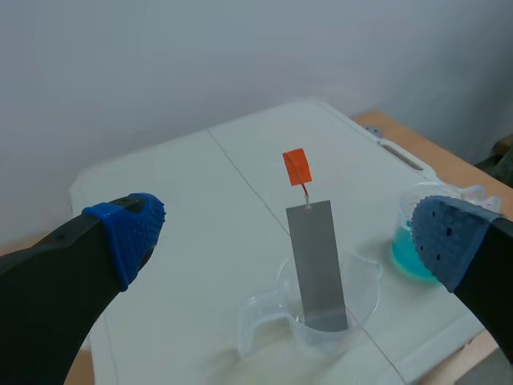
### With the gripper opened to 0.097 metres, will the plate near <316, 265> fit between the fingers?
Yep.

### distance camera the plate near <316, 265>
32.4 centimetres.

